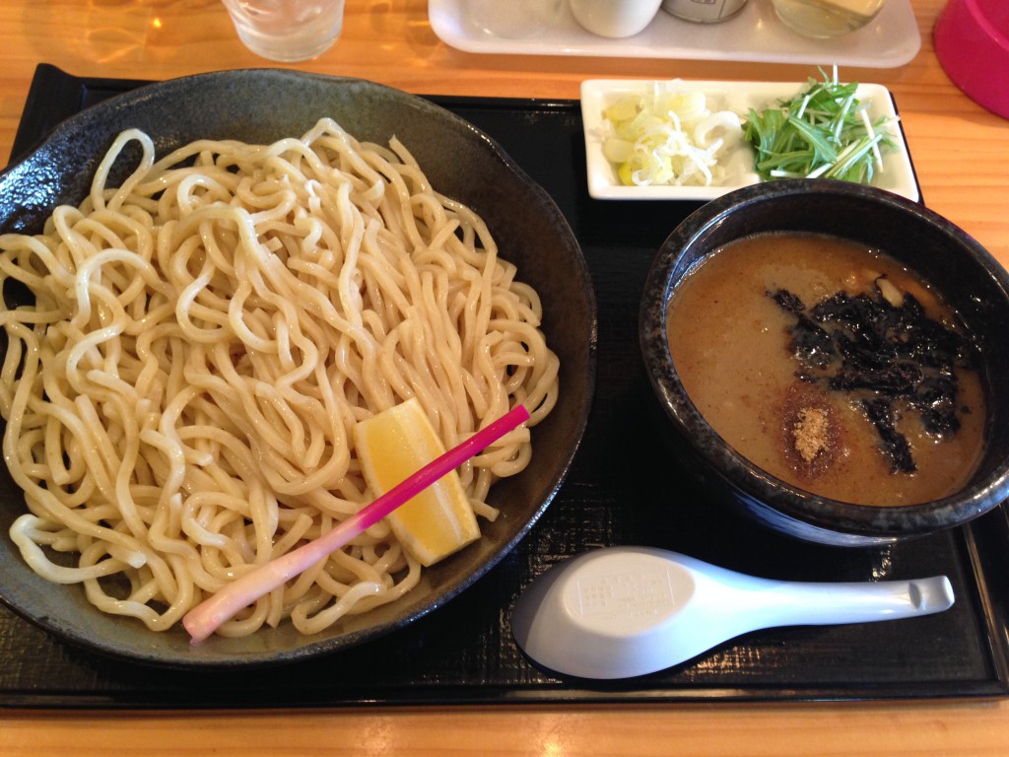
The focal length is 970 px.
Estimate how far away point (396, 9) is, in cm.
52.9
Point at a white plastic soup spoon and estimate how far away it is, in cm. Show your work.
Pixel: (684, 611)
Endpoints: (511, 620), (951, 592)
Size in pixels = √((951 - 511)² + (620 - 592)²) = 441 px
Physical size ≈ 15.3 cm
Depth = focal length · physical size / size in pixels = 970 · 15.3 / 441 = 33.7 cm
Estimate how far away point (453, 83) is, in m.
0.503
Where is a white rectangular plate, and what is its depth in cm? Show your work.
Pixel: (736, 103)
Endpoints: (584, 127), (902, 136)
Size in pixels = √((902 - 584)² + (136 - 127)²) = 318 px
Physical size ≈ 15.3 cm
Depth = focal length · physical size / size in pixels = 970 · 15.3 / 318 = 46.7 cm
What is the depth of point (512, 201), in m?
0.402
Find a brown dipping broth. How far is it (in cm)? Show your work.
Pixel: (788, 405)
Endpoints: (691, 271), (952, 493)
Size in pixels = √((952 - 691)² + (493 - 271)²) = 343 px
Physical size ≈ 12.2 cm
Depth = focal length · physical size / size in pixels = 970 · 12.2 / 343 = 34.5 cm
